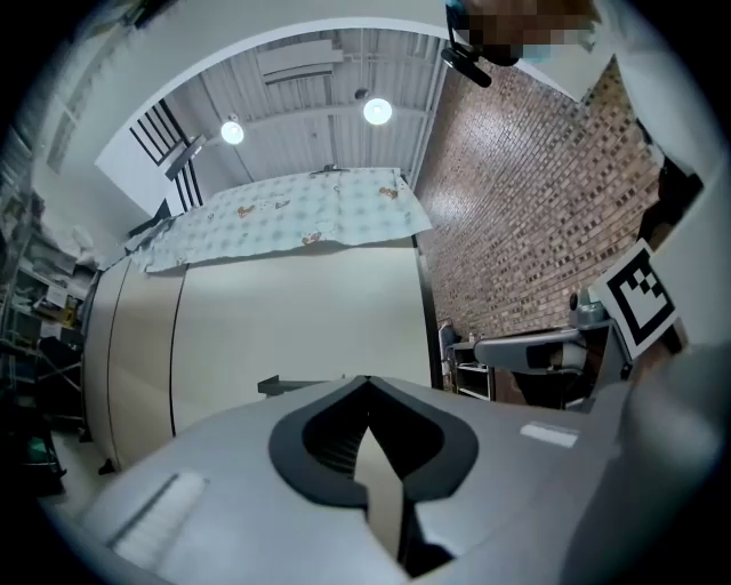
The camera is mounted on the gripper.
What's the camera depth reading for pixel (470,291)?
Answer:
96.6 in.
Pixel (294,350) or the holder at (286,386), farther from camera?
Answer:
Pixel (294,350).
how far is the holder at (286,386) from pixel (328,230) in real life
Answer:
16.8 in.
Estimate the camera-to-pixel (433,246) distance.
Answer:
142.7 in.
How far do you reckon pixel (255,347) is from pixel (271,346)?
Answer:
2.1 in.
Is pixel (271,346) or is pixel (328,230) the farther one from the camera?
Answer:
Pixel (328,230).
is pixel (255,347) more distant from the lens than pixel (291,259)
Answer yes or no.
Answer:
No.
